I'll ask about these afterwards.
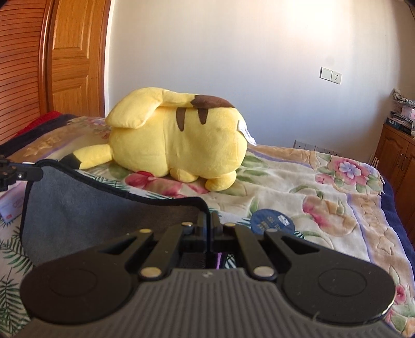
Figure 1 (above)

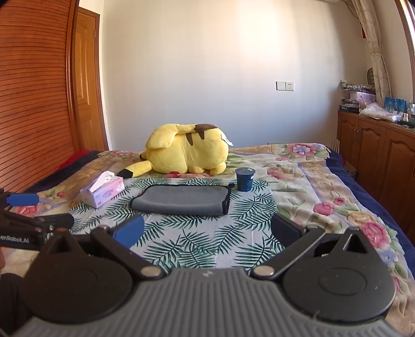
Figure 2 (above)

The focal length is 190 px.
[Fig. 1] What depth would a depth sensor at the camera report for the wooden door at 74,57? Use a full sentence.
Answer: The range from the camera to the wooden door at 74,57 is 1078 millimetres.
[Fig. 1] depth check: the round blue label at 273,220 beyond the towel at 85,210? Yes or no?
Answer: Yes
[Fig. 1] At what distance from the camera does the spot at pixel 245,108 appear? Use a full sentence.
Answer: The spot at pixel 245,108 sits 1379 millimetres from the camera.
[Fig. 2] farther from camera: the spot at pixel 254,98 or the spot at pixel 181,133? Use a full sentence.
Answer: Comparing how far the spot at pixel 254,98 and the spot at pixel 181,133 are from the camera, the farther is the spot at pixel 254,98.
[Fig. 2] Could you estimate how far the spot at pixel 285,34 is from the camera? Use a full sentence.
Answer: The image puts the spot at pixel 285,34 at a depth of 1380 millimetres.
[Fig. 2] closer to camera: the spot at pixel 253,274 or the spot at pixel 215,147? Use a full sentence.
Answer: Weighing the spot at pixel 253,274 against the spot at pixel 215,147 for camera distance, the nearer is the spot at pixel 253,274.
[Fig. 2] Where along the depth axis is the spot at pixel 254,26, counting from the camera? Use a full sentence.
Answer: The distance between the lens and the spot at pixel 254,26 is 1402 millimetres.
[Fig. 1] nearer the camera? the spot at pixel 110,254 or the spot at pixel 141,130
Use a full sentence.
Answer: Between the spot at pixel 141,130 and the spot at pixel 110,254, the nearer to the camera turns out to be the spot at pixel 110,254.
